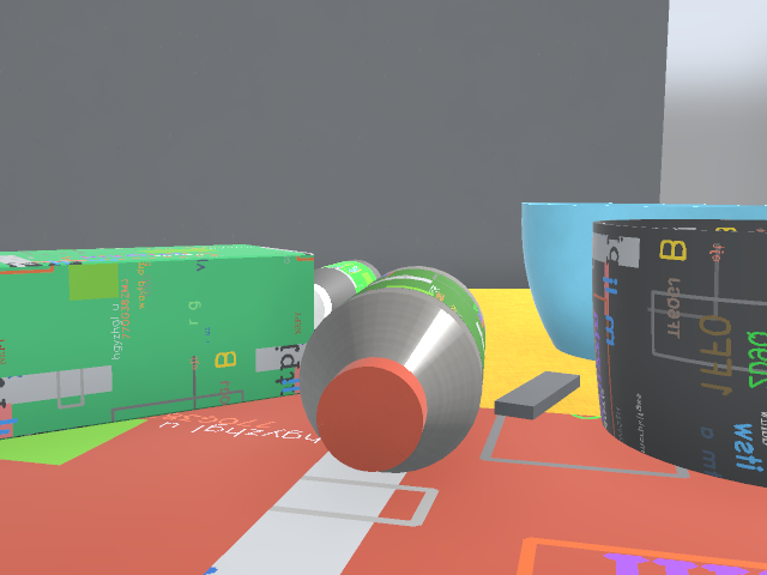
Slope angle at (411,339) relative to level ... 40°
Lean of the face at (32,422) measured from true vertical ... 0°
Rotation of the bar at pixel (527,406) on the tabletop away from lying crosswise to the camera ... 61°
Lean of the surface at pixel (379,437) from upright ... 0°
